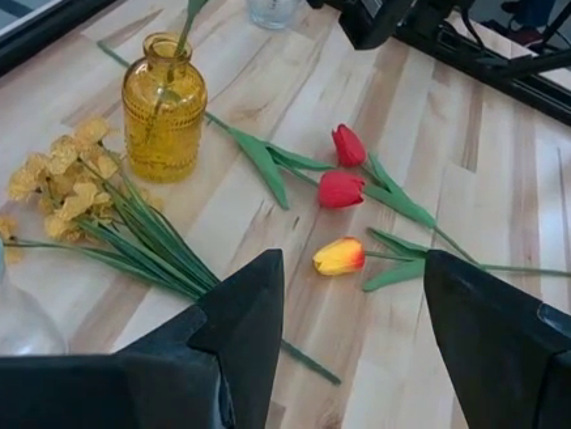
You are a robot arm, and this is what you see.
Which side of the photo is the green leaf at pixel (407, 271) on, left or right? Right.
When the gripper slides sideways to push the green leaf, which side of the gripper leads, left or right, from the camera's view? Right.
